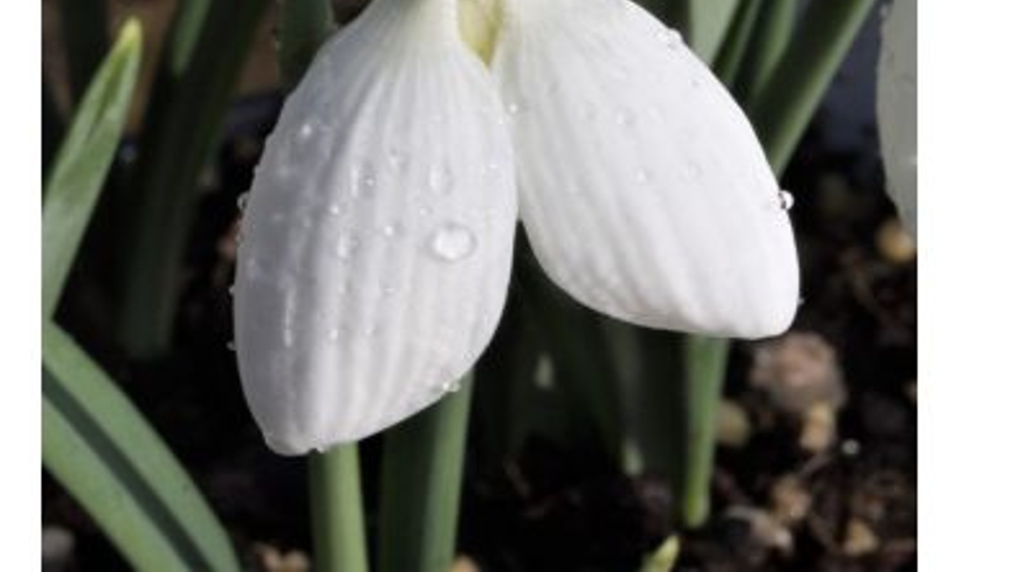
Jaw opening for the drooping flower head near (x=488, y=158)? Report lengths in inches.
1 in

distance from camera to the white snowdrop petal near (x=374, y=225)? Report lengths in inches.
8 in

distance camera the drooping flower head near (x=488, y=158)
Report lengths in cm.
20 cm

